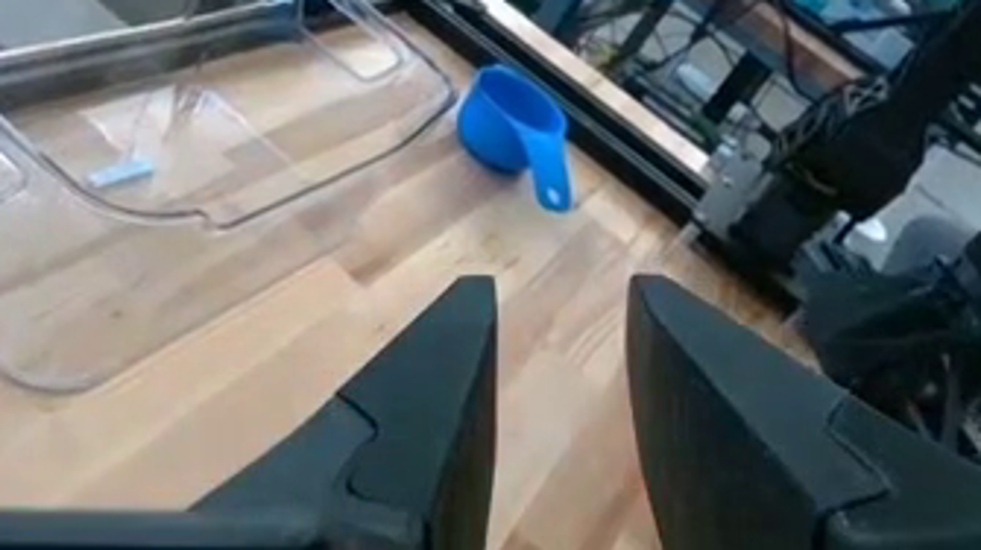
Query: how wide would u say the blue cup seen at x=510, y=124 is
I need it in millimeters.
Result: I'd put it at 92mm.
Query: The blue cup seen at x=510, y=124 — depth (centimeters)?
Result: Close to 67.1cm.
